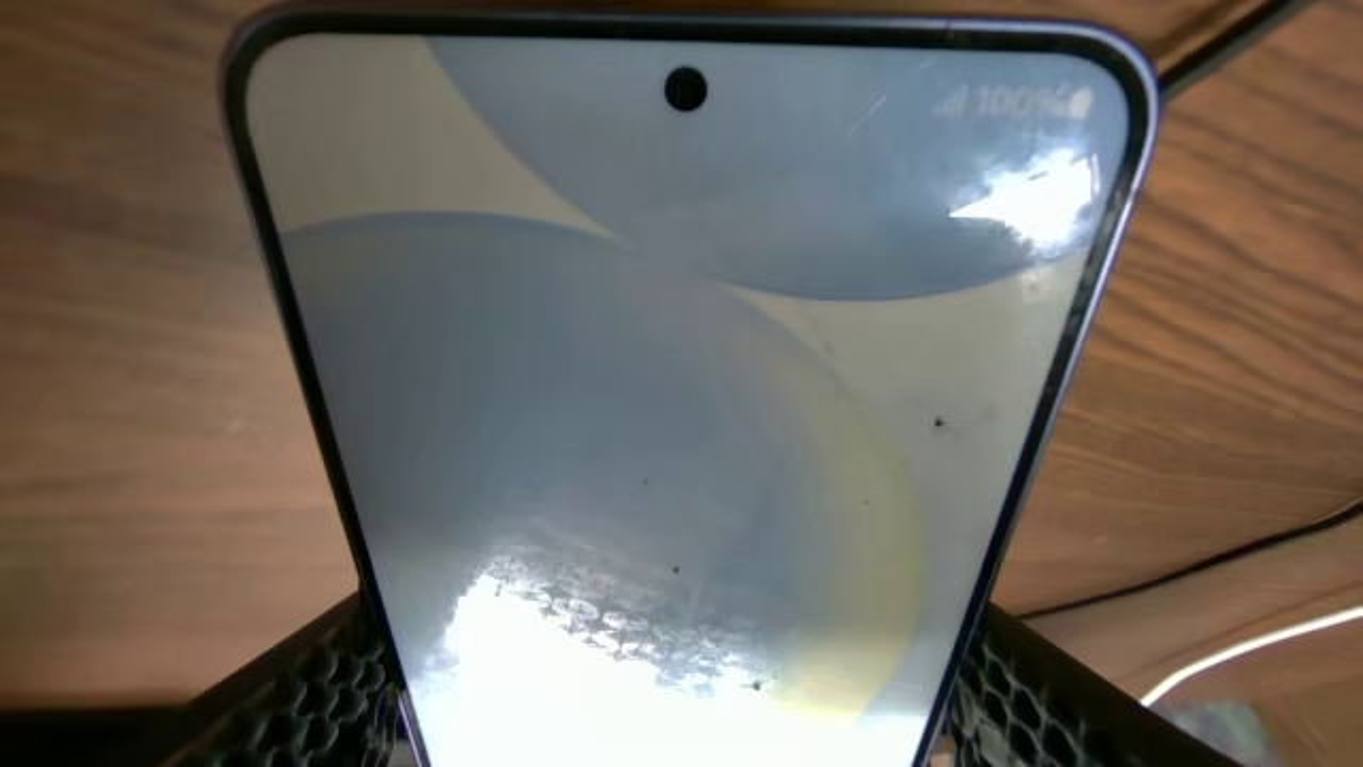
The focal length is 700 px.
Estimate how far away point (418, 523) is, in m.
0.078
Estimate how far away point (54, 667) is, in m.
0.267
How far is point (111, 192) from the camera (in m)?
0.113
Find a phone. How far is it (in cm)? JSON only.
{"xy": [688, 256], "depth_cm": 6.3}
